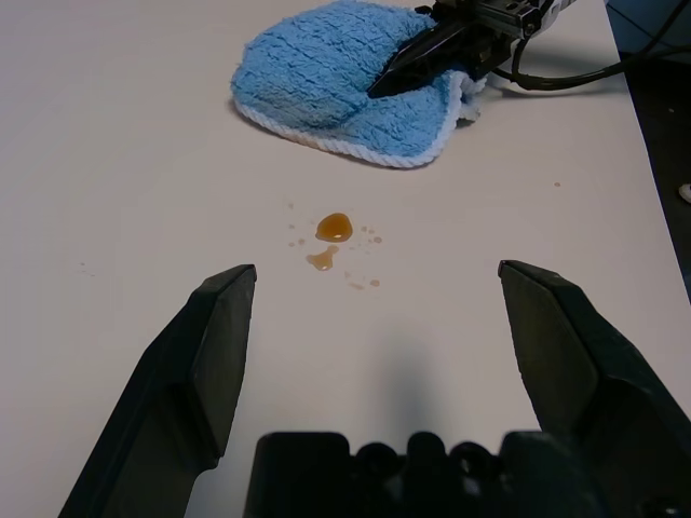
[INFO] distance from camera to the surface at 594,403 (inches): 3.0
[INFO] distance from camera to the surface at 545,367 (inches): 3.8
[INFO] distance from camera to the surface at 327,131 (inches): 11.1
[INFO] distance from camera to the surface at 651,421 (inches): 2.7
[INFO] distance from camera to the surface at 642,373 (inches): 2.9
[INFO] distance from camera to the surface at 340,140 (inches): 10.8
